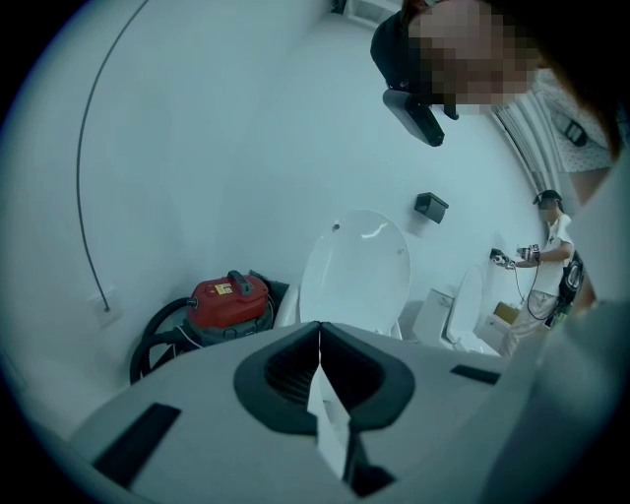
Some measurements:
what is distance of the red vacuum cleaner @ 227,299 to the camera
I need it in centimetres.
=> 43.4 cm
What is the distance between the camera and the point at 327,144 (centimetres)?
=> 68.6 cm
what depth is the point at 228,171 at
I need it in centimetres.
=> 67.1 cm
What's the camera depth reading for the point at 187,325 (centimetres)?
=> 38.0 cm
Give the depth of the point at 386,194 relative to the camera. I need it in centimetres.
=> 76.1 cm
How far does the camera sit from the point at 367,284 (centimetres)?
=> 47.5 cm
Please report the distance between the lens and the point at 334,139. I need it in centimetres.
=> 68.2 cm
Tell me the distance from the camera to the point at 204,136. I need it in centimetres.
=> 43.7 cm
